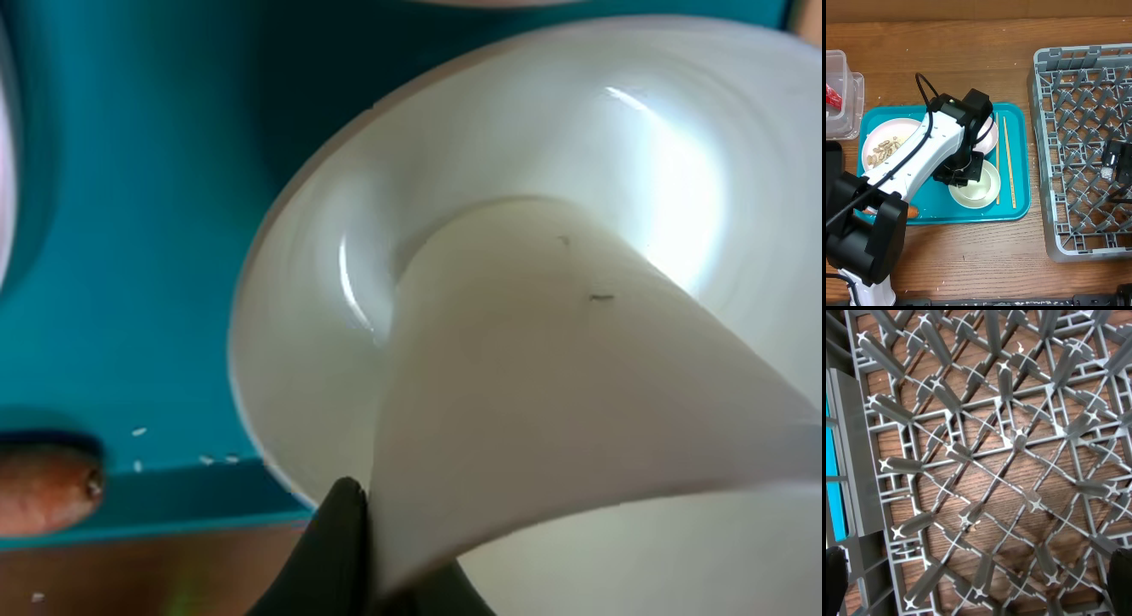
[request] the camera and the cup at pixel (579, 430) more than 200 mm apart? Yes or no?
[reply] no
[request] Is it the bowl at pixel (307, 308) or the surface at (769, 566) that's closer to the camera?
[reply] the surface at (769, 566)
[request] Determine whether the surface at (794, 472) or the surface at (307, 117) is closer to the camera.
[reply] the surface at (794, 472)
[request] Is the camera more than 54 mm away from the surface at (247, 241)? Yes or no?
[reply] yes
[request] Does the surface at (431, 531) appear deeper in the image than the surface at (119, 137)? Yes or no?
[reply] no
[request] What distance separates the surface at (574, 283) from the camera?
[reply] approximately 99 mm
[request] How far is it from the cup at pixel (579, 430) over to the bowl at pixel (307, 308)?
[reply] approximately 69 mm
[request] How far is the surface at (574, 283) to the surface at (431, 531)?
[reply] approximately 52 mm
